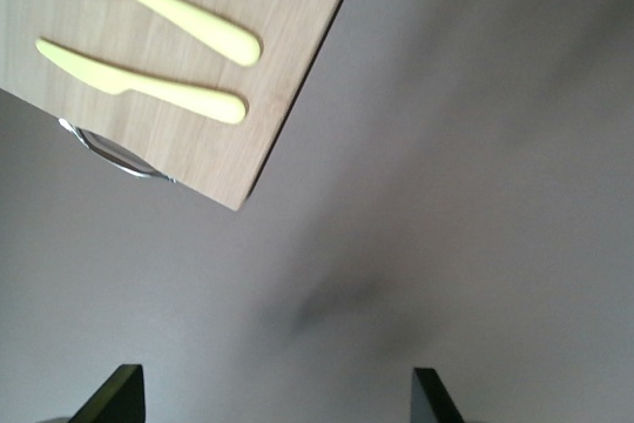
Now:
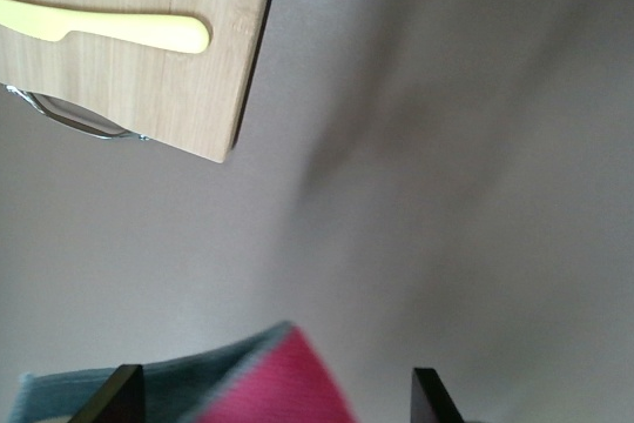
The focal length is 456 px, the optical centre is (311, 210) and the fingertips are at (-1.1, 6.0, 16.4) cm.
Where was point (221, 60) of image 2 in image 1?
[251, 131]
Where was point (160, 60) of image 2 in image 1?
[199, 123]
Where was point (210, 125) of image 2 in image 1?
[232, 179]
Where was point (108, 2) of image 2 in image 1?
[165, 72]
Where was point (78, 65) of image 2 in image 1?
[127, 114]
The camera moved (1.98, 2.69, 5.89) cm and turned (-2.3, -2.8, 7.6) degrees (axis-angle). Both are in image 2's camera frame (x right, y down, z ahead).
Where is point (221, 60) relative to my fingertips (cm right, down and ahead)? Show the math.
Same point in image 1: (251, 131)
Lens distortion: small
Corrected for the turn = (251, 131) rotated by (2.3, 2.8, -7.6) degrees = (262, 120)
Shift in y = 120 - 60 = 60 px
Pixels from centre = 120 - 210 = -90 px
Depth = (focal length * move down - pixels from centre * move ahead) / shift = (456 * 2.69 - (-90) * 5.89) / 60 = (1226.64 - (-530.1)) / 60 = 1756.74 / 60 = 29.3 cm
Right of the camera = (x - centre x) * depth / focal length = (221 - 311) * 29.3 / 456 = -5.8 cm
Down from the camera = (y - centre y) * depth / focal length = (60 - 210) * 29.3 / 456 = -9.6 cm
Offset = (right, down, depth) - fingertips = (-5.8, -9.6, 29.3) - (-1.1, 6.0, 16.4) = (-4.7, -15.6, 12.9) cm
Between the fingers? no
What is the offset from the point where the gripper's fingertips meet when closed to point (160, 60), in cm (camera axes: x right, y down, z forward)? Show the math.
Same point in image 1: (199, 123)
Lens distortion: small
Corrected for the turn = (199, 123) rotated by (2.3, 2.8, -7.6) degrees = (210, 119)
Shift in y = 119 - 60 = 59 px
Pixels from centre = 119 - 210 = -91 px
Depth = (focal length * move down - pixels from centre * move ahead) / shift = (456 * 2.69 - (-91) * 5.89) / 59 = (1226.64 - (-535.99)) / 59 = 1762.63 / 59 = 29.9 cm
Right of the camera = (x - centre x) * depth / focal length = (160 - 311) * 29.9 / 456 = -9.9 cm
Down from the camera = (y - centre y) * depth / focal length = (60 - 210) * 29.9 / 456 = -9.8 cm
Offset = (right, down, depth) - fingertips = (-9.9, -9.8, 29.9) - (-1.1, 6.0, 16.4) = (-8.8, -15.8, 13.5) cm
Between the fingers? no
